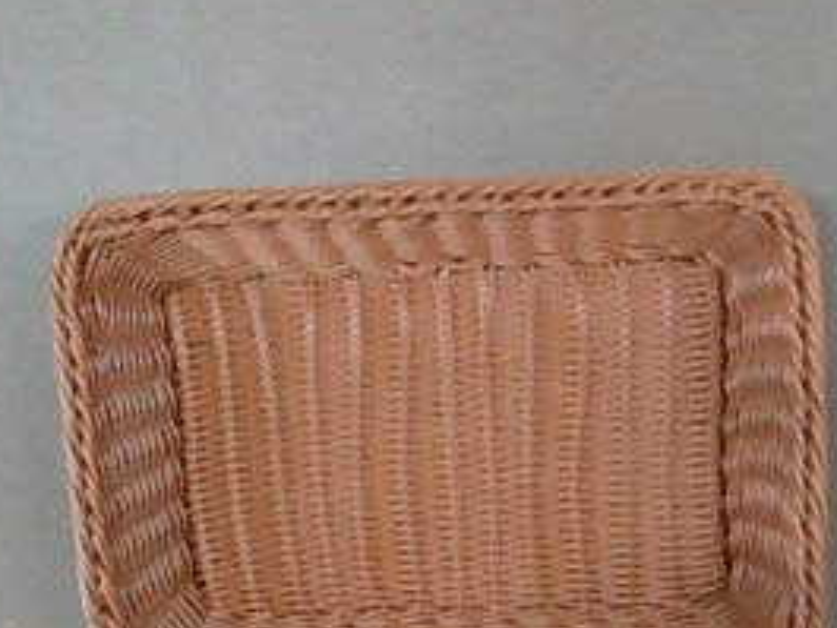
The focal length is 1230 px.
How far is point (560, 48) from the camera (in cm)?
58.6
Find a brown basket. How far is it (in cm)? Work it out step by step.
Location: (421, 446)
Edges: (69, 461), (823, 436)
Size in the image = sqrt((823 - 69)^2 + (461 - 436)^2) = 754 px
Real size ≈ 34.5 cm
Distance from the camera = focal length * real size / size in the image = 1230 * 34.5 / 754 = 56.3 cm
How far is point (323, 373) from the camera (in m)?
0.61
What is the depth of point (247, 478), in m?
0.62
